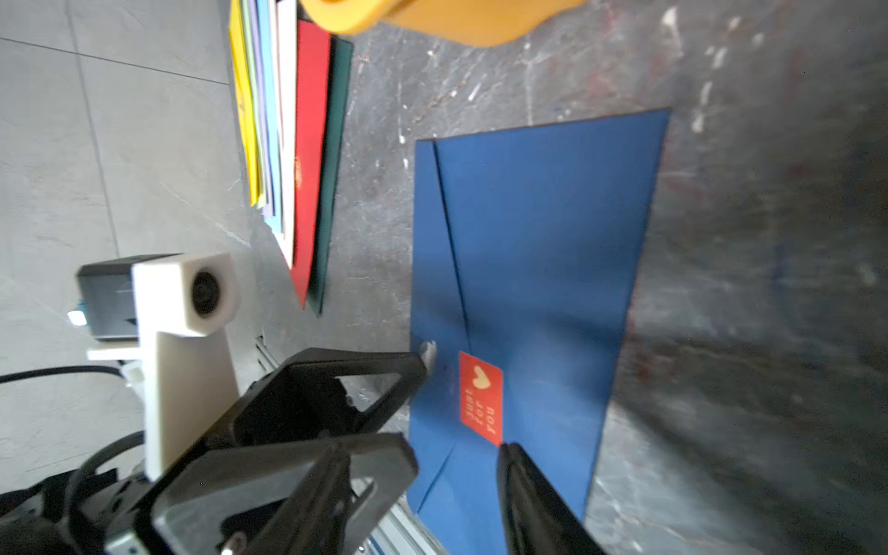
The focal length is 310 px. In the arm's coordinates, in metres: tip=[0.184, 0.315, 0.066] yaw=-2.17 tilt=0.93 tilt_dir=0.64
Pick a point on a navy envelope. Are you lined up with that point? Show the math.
Navy envelope: at (532, 203)
Where the gripper would land if lowered straight down: (531, 394)
Error right in the image ≈ -0.005 m
Error up in the image ≈ 0.071 m
Image right, in the arm's axes = (cos(yaw), sin(yaw)) = (cos(-2.17), sin(-2.17)) = (-0.564, -0.826)
Image up, in the arm's axes = (-sin(yaw), cos(yaw)) = (0.826, -0.564)
Move = error right × image right + error up × image up = -0.005 × (-0.564, -0.826) + 0.071 × (0.826, -0.564) = (0.061, -0.036) m
Goal = tip + move = (0.184, 0.315) + (0.061, -0.036) = (0.245, 0.279) m
Distance to move = √(0.061² + (-0.036)²) = 0.071 m
Lined up (within 0.02 m)? 0.071 ≥ 0.02, so no
